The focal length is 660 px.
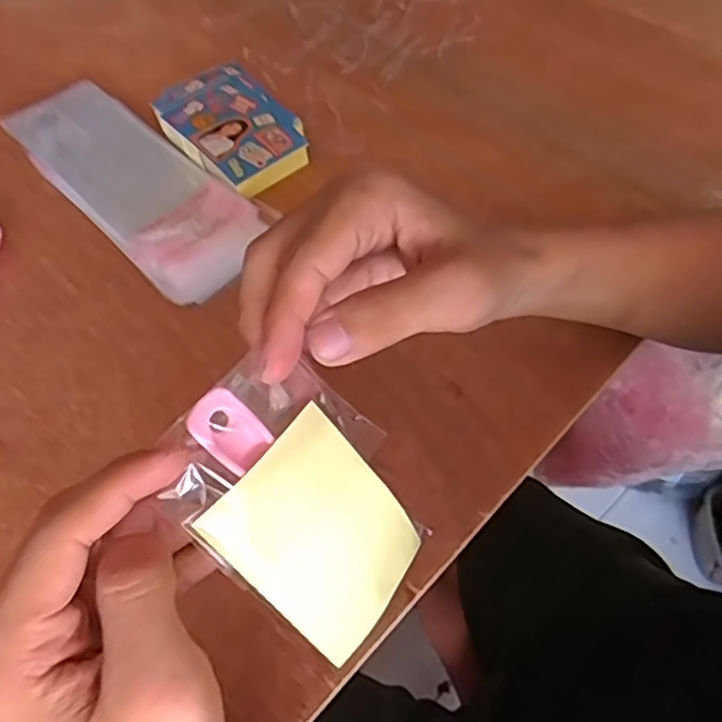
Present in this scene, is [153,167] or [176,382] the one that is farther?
[153,167]

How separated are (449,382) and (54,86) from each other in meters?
0.42

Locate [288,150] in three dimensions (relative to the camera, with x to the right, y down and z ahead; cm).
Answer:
(-4.9, -14.2, 44.1)

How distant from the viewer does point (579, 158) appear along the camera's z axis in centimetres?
47.7

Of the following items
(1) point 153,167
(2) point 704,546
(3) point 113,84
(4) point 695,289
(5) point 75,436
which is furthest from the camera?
(2) point 704,546

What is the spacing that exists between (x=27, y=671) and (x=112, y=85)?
0.48 metres

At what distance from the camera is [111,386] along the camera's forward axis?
384 millimetres

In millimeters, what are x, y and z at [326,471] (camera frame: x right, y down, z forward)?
(-13, 41, 249)

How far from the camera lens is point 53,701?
180 millimetres

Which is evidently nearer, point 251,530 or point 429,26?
point 251,530

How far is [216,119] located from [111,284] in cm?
13.5

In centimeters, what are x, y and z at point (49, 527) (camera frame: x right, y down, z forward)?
(-8.7, 4.6, 19.0)

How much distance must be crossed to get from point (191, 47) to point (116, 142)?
0.462 ft

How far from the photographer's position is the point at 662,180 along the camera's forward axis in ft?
1.50

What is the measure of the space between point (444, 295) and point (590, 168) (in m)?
0.31

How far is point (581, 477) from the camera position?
0.72 metres

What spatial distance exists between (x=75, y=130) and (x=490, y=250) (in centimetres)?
37.3

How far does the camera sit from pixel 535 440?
0.35 metres

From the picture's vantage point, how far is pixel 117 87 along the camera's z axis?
537 millimetres

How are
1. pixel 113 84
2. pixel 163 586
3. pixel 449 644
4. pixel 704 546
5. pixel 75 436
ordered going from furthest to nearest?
pixel 704 546, pixel 449 644, pixel 113 84, pixel 75 436, pixel 163 586

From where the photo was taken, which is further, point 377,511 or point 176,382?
point 176,382

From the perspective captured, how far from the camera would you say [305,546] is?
0.25 m

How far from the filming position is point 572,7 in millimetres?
577
